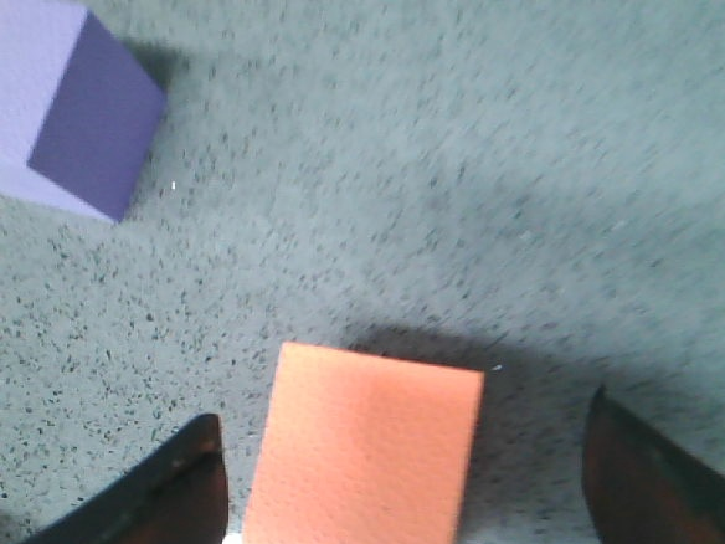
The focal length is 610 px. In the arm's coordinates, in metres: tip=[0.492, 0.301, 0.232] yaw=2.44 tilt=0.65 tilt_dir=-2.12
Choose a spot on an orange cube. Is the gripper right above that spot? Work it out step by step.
Orange cube: pixel (356, 491)
Going straight down, the gripper lands at: (431, 454)
Offset right in the image ≈ -0.021 m
Offset up in the image ≈ -0.010 m
Image right, in the arm's axes = (cos(yaw), sin(yaw)) = (cos(2.44), sin(2.44)) = (-0.764, 0.645)
Image up, in the arm's axes = (-sin(yaw), cos(yaw)) = (-0.645, -0.764)
Move = offset right · image right + offset up · image up = -0.021 · (-0.764, 0.645) + (-0.010) · (-0.645, -0.764) = (0.022, -0.006) m
Target = tip + move = (0.492, 0.301) + (0.022, -0.006) = (0.514, 0.295) m
Length of the move = √(0.022² + (-0.006)²) = 0.023 m
Lined up (within 0.02 m)? 0.023 ≥ 0.02, so no
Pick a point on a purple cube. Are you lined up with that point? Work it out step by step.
Purple cube: pixel (81, 106)
Going straight down, the gripper lands at: (431, 454)
Offset right in the image ≈ -0.120 m
Offset up in the image ≈ 0.121 m
Image right, in the arm's axes = (cos(yaw), sin(yaw)) = (cos(2.44), sin(2.44)) = (-0.764, 0.645)
Image up, in the arm's axes = (-sin(yaw), cos(yaw)) = (-0.645, -0.764)
Move = offset right · image right + offset up · image up = -0.120 · (-0.764, 0.645) + 0.121 · (-0.645, -0.764) = (0.014, -0.170) m
Target = tip + move = (0.492, 0.301) + (0.014, -0.170) = (0.506, 0.131) m
Length of the move = √(0.014² + (-0.170)²) = 0.171 m
Lined up (within 0.02 m)? 0.171 ≥ 0.02, so no
